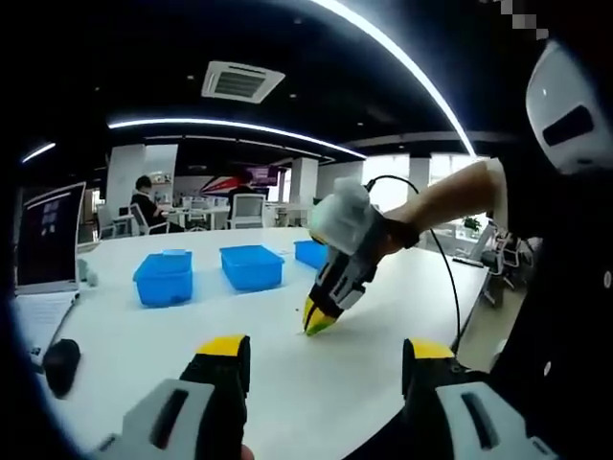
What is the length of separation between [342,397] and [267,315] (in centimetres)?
18.2

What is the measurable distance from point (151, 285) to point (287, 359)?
0.267 metres

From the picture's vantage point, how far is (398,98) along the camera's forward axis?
2161 millimetres

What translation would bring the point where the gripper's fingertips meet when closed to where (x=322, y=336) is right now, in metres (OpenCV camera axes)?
(0.004, 0.073, 0.141)

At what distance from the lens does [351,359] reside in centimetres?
21.9

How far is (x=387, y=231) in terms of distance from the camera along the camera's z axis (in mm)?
228

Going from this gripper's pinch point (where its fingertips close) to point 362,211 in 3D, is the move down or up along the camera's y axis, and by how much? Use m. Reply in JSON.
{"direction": "up", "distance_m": 0.088}

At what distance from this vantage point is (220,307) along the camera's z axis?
30.4 centimetres

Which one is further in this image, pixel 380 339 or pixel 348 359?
pixel 380 339

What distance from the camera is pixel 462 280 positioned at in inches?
20.78

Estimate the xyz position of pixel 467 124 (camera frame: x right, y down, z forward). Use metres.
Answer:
(2.551, -2.164, 2.310)

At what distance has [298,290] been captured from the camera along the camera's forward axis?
0.407 metres

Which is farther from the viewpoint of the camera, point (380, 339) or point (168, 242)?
point (168, 242)

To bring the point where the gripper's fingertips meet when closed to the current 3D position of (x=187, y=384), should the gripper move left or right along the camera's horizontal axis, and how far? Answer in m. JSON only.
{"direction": "left", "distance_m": 0.049}

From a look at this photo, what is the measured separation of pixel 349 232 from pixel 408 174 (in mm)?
5042

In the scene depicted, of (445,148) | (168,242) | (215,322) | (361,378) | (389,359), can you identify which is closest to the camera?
(361,378)

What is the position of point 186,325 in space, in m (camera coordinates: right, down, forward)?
(-0.200, 0.114, 0.235)

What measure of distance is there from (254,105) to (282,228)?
266.9 centimetres

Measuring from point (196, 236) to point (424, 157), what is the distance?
4.974 metres

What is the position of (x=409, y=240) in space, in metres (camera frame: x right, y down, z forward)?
(0.116, -0.011, 0.248)

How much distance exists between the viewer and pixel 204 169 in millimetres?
4354

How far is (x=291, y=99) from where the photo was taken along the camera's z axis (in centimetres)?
243.7

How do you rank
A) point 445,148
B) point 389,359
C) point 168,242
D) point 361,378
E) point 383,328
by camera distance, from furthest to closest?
point 445,148 > point 168,242 > point 383,328 > point 389,359 > point 361,378

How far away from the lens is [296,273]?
50.6 cm

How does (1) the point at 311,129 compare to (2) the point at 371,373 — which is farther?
(1) the point at 311,129

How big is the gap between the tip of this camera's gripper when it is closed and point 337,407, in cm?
10.5

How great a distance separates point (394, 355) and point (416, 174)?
5.023m
